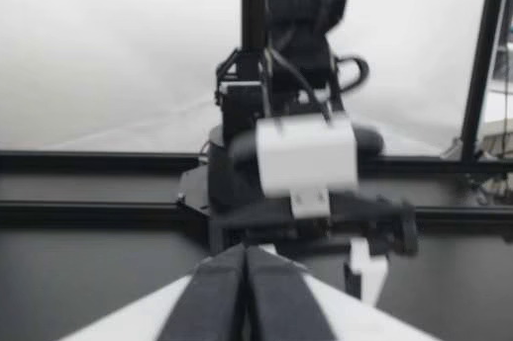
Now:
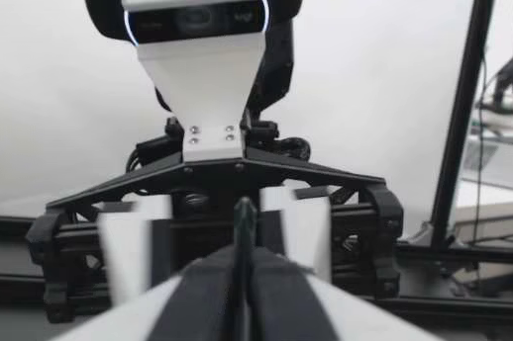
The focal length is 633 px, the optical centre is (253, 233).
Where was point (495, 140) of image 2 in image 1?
out of view
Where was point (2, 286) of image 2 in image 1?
[89, 213]
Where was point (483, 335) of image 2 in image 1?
[502, 238]
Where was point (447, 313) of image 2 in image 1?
[470, 220]
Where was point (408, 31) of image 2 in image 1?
out of view
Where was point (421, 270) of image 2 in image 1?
[451, 182]
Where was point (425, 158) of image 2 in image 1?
[455, 79]
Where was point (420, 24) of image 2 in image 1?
out of view
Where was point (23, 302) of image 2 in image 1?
[108, 226]
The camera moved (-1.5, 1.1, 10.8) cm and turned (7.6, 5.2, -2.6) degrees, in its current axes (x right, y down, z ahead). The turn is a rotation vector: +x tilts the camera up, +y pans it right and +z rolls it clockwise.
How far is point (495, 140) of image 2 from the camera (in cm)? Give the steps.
Match in image 1: out of view, so can't triangulate
Estimated depth ≈ 142.3 cm
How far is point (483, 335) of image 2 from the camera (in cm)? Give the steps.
Match in image 1: (502, 238)
Lens distortion: small
Corrected for the turn = (502, 238) rotated by (-7.6, -5.2, 2.6) degrees = (438, 331)
Disparity in x = 438 - 483 = -45 px
Pixels from centre = 438 - 253 = 185 px
Depth = (focal length · move right - pixels from centre · move ahead) / disparity = (633 · (-1.5) - 185 · 10.8) / (-45) = (-949.5 - 1998) / (-45) = -2947.5 / (-45) = 65.5 cm
